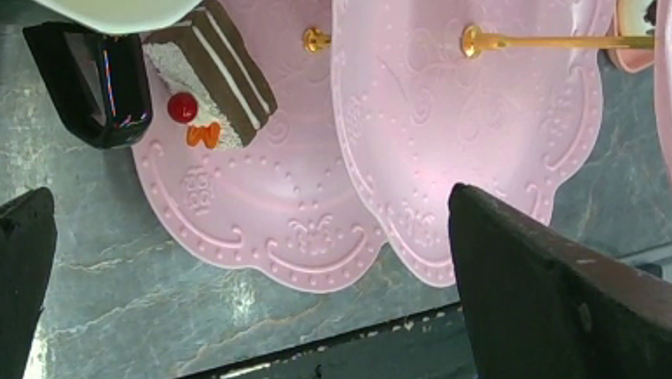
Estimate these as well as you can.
If the dark mug at (95,81) were pushed to the chocolate cake slice at (222,62), would it move closer to the viewer or farther from the viewer? -> Farther.
Which horizontal direction in the frame leads the chocolate cake slice at (222,62) to the dark mug at (95,81)? -> Left.
